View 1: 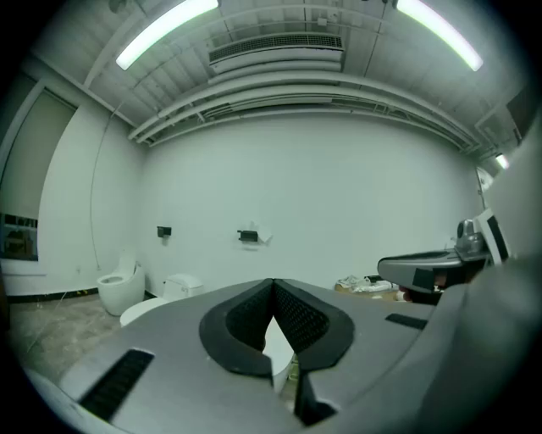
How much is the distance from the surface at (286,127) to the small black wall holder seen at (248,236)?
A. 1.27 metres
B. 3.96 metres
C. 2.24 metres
A. 1.27 metres
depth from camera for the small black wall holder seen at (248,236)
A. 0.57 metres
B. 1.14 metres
B. 1.14 metres
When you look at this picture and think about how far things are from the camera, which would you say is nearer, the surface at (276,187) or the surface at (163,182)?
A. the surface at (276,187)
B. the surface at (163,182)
A. the surface at (276,187)
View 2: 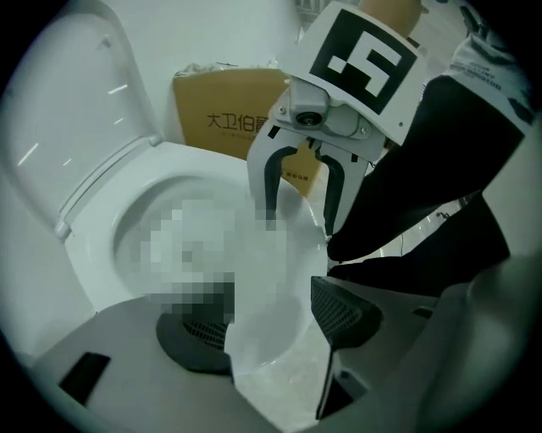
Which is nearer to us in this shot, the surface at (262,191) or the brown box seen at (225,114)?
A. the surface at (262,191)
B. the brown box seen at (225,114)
A. the surface at (262,191)
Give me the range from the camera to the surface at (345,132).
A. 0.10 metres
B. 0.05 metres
A. 0.10 metres
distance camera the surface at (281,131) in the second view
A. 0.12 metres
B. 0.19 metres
A. 0.12 metres
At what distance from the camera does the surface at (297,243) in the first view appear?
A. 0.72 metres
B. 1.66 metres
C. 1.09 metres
C. 1.09 metres
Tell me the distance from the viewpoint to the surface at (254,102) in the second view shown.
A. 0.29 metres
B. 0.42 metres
B. 0.42 metres
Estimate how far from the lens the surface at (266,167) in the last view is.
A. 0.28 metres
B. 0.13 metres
B. 0.13 metres
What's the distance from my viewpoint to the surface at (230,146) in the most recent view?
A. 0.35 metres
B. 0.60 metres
B. 0.60 metres
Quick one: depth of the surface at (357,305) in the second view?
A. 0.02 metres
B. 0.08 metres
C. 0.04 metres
C. 0.04 metres
